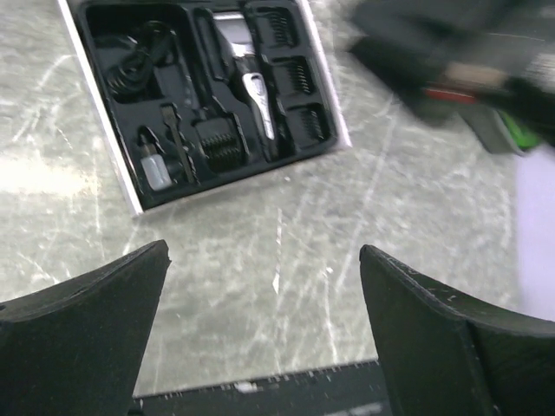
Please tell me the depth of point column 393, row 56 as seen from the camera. 8 in from the camera.
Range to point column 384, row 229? Maybe 21 in.
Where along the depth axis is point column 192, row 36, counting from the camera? I'd estimate 14 in.
